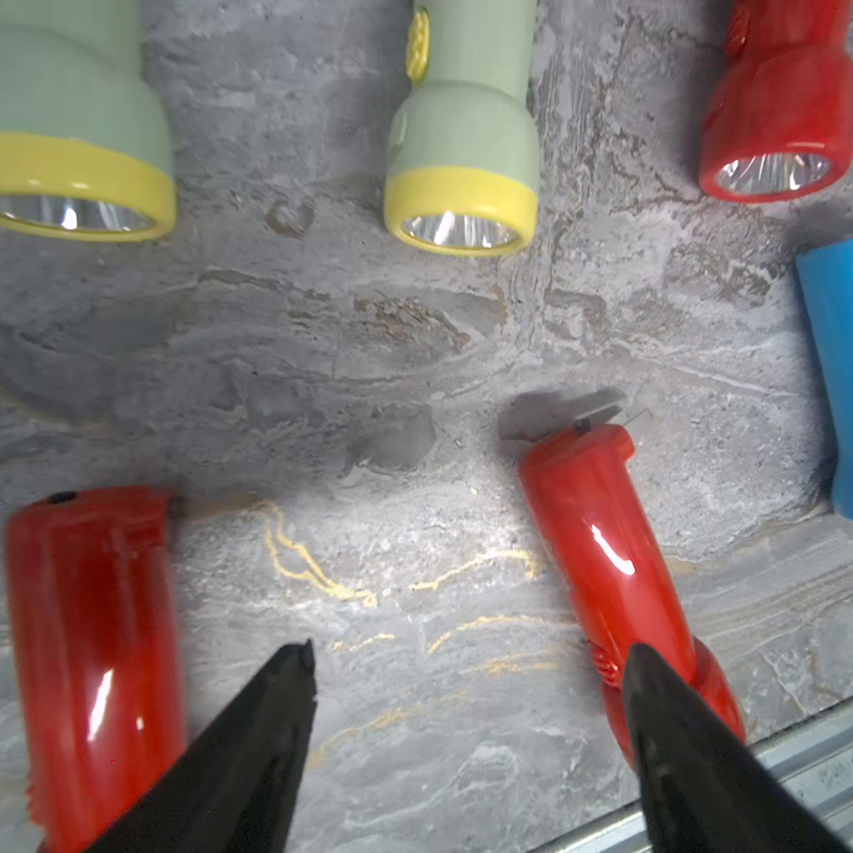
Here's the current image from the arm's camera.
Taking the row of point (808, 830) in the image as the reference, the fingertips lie above it.
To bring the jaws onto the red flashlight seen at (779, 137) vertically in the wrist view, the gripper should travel 90 millimeters up.
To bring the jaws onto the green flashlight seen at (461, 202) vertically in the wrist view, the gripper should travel 75 millimeters up.
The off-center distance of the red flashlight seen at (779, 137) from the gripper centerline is 99 millimeters to the right.
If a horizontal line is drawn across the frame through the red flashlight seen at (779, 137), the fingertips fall below it.
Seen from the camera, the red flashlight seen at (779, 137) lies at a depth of 152 millimeters.
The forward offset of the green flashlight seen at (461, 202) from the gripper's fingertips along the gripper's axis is 72 millimeters.
